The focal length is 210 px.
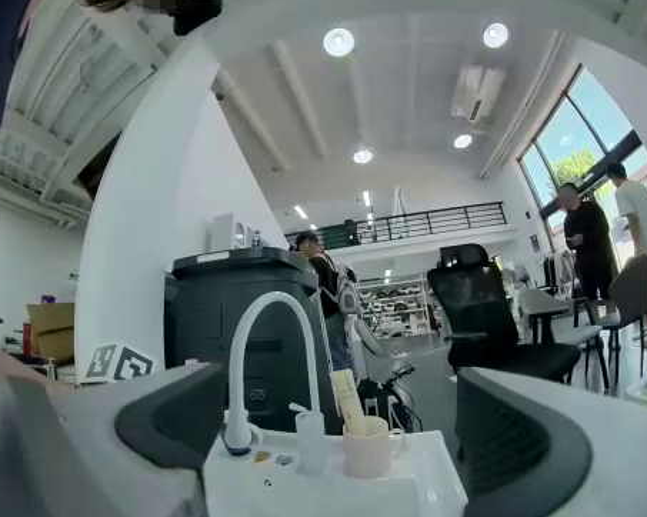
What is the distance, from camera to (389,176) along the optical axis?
20.006 ft

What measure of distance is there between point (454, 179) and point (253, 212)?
19.294 ft

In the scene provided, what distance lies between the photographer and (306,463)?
320 mm

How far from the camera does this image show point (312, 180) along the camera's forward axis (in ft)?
21.680

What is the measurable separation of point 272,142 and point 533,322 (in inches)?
264.36

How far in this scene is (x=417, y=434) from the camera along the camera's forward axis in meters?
0.353

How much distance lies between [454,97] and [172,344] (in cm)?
611.9

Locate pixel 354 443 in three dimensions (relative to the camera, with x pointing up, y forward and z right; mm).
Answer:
(-324, 303, 50)

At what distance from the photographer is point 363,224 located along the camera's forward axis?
6503 mm

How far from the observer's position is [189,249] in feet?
5.960

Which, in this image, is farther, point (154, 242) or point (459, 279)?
point (459, 279)

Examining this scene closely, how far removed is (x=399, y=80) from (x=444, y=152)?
2754mm

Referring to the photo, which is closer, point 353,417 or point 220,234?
point 353,417

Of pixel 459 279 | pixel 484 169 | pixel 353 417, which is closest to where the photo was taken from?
pixel 353 417

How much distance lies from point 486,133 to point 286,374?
695.4 cm

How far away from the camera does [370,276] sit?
6.550 metres

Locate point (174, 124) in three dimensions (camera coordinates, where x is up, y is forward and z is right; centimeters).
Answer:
(59.8, 78.6, -67.1)

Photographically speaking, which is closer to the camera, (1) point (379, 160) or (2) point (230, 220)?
(2) point (230, 220)

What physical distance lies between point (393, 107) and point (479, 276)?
5364 mm

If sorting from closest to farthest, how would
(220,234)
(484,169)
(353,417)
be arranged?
(353,417) < (220,234) < (484,169)

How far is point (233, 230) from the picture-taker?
84.14 inches

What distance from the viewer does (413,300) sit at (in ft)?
17.847

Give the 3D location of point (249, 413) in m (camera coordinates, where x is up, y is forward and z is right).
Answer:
(-0.486, 0.577, -0.241)
